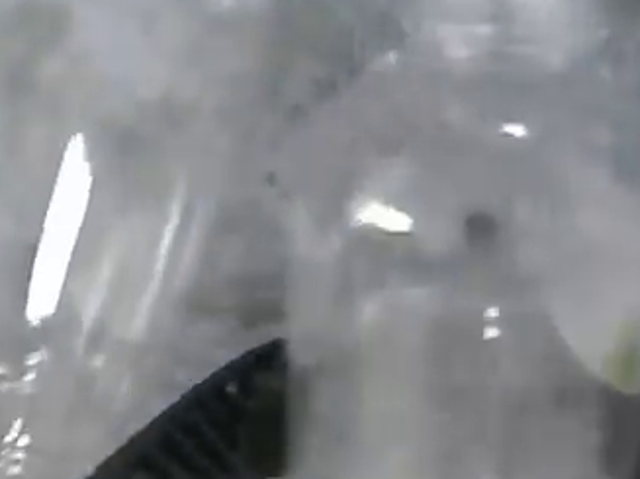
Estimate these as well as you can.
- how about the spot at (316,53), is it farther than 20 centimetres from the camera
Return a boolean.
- false
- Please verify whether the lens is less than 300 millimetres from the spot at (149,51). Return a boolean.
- true
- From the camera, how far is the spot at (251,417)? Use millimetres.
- 115 millimetres
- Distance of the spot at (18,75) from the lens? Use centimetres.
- 11.5 centimetres
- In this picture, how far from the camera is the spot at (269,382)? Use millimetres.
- 120 millimetres
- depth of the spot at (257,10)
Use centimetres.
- 11.2 centimetres
